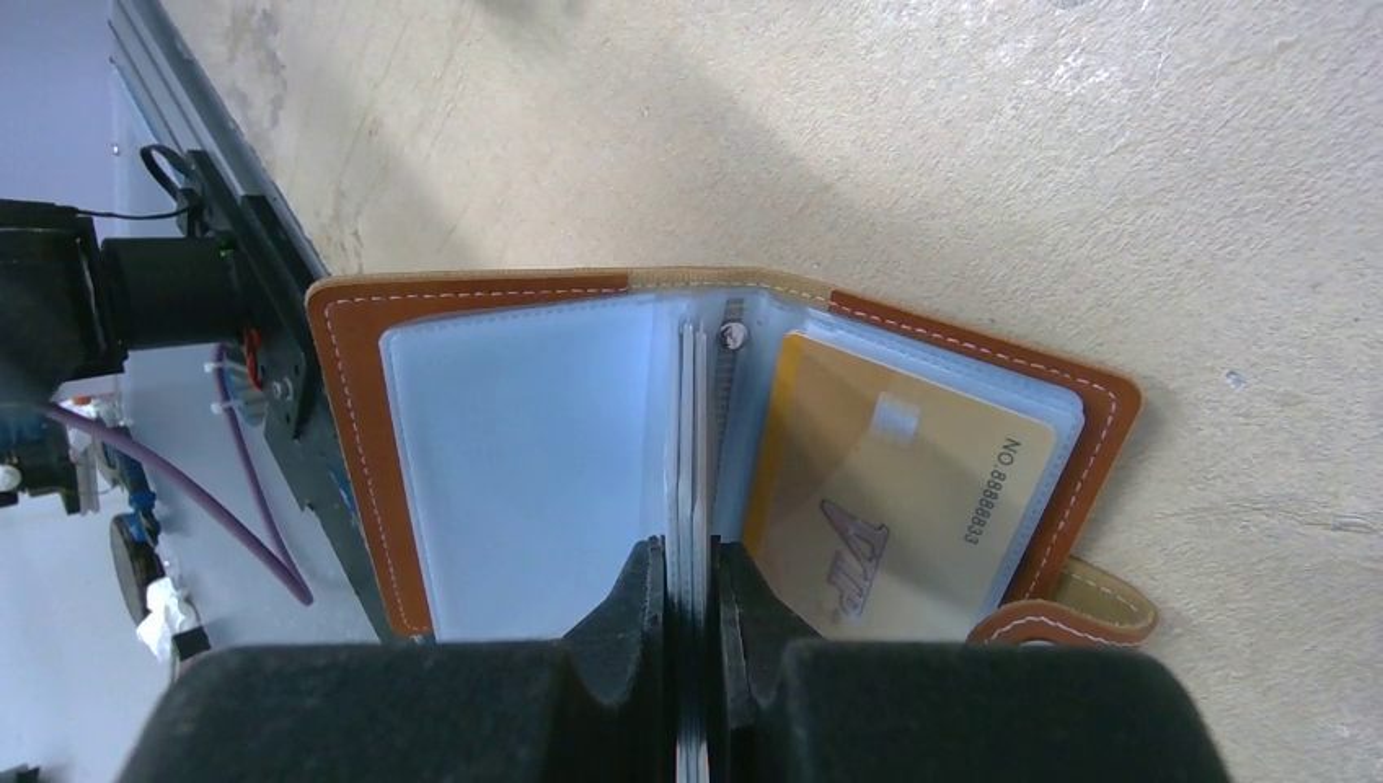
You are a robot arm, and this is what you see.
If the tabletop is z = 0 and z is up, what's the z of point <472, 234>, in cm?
approx. 0.0 centimetres
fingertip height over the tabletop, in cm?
approx. 4.4 centimetres
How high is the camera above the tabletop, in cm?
approx. 14.7 centimetres
